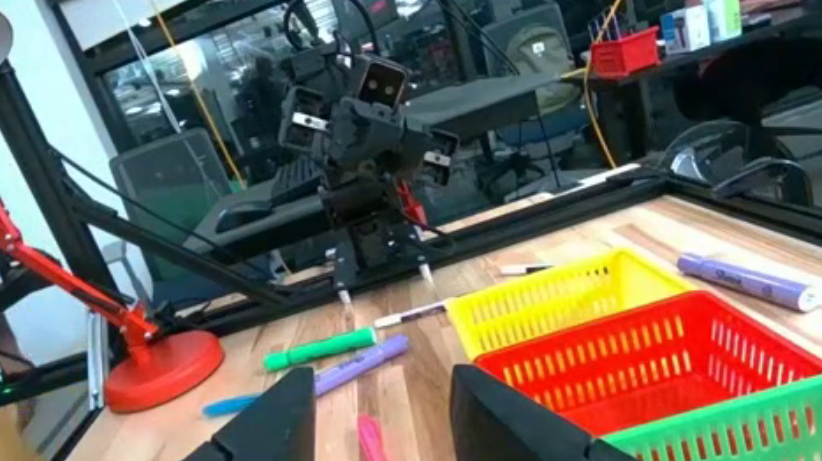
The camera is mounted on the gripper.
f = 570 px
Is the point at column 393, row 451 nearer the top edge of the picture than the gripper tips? no
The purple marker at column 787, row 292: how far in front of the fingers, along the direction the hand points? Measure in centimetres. 27.8 cm
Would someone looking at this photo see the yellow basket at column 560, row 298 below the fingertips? no
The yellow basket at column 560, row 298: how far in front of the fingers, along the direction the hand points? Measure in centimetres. 34.3 cm
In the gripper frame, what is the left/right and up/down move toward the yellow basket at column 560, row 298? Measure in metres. right 0.177 m, down 0.116 m
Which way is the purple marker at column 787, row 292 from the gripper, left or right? right
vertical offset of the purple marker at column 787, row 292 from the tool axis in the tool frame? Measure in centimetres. down 8.7 cm
